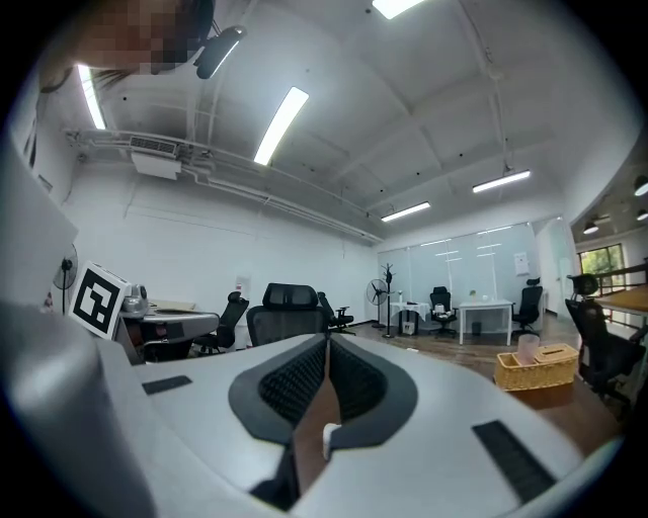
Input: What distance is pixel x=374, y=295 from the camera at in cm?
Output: 444 centimetres
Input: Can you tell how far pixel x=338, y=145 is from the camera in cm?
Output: 255 centimetres
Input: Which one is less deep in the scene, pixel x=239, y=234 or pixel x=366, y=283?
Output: pixel x=239, y=234
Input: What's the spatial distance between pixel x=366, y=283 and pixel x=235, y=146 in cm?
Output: 483 centimetres
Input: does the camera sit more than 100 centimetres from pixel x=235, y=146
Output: yes
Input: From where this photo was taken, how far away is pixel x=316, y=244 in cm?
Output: 376 centimetres
